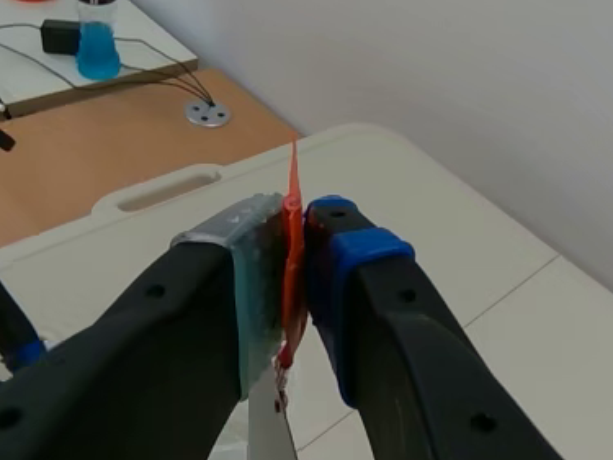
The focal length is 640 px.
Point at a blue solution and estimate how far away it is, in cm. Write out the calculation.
Pixel: (97, 53)
Opposite edges: (98, 23), (98, 79)
Size in the image = 79 - 23 = 56 px
True size ~ 9.1 cm
Depth = focal length * true size / size in the image = 640 * 9.1 / 56 = 104.0 cm
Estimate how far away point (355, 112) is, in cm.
97.3
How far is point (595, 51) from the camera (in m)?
0.68
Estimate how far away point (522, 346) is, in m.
0.54
